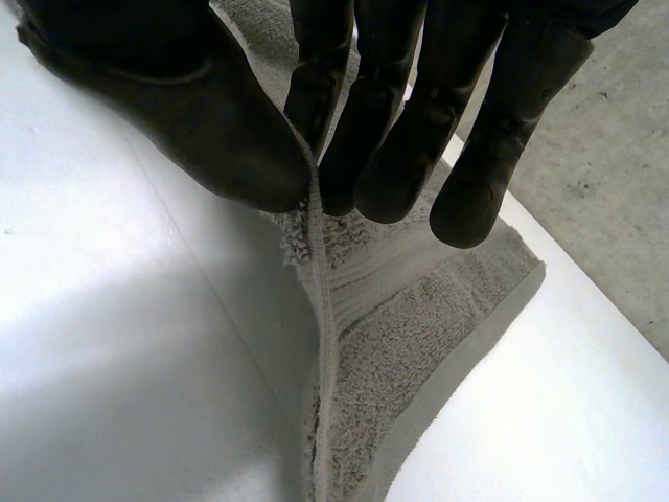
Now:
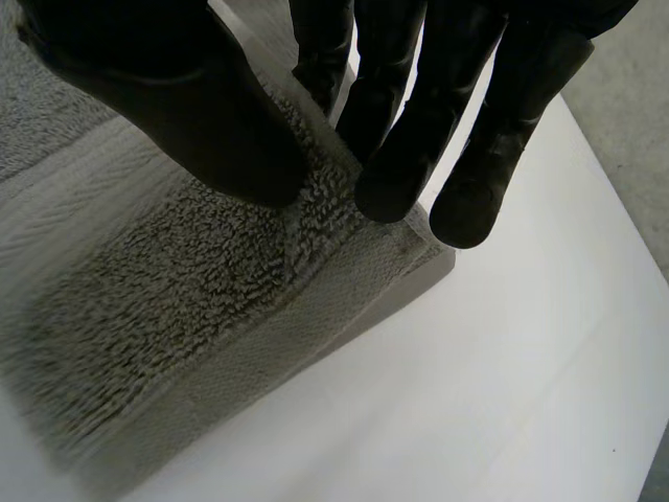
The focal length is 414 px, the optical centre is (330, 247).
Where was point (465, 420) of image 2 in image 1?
out of view
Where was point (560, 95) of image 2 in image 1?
[569, 257]
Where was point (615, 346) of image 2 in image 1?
out of view
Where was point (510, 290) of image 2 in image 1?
out of view
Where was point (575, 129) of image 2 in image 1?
[595, 289]
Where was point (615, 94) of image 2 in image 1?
[625, 254]
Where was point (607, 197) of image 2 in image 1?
[654, 358]
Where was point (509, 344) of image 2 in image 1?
out of view
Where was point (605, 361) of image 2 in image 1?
out of view
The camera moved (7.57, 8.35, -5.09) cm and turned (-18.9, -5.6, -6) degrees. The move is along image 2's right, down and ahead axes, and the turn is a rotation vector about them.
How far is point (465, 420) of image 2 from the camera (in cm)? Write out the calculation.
In image 1: out of view, so can't triangulate
Depth ≈ 26.6 cm
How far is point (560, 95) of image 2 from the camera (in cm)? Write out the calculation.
In image 1: (569, 257)
Lens distortion: small
Corrected for the turn = (569, 257) rotated by (18.9, 5.6, 6) degrees = (642, 143)
Parallax in x = 642 − 560 = 82 px
Pixels from centre = 642 − 330 = 312 px
Depth = (focal length × move right − pixels from centre × move ahead) / parallax = (414 × 7.57 − 312 × (-5.09)) / 82 = (3133.98 − (-1588.08)) / 82 = 4722.06 / 82 = 57.6 cm
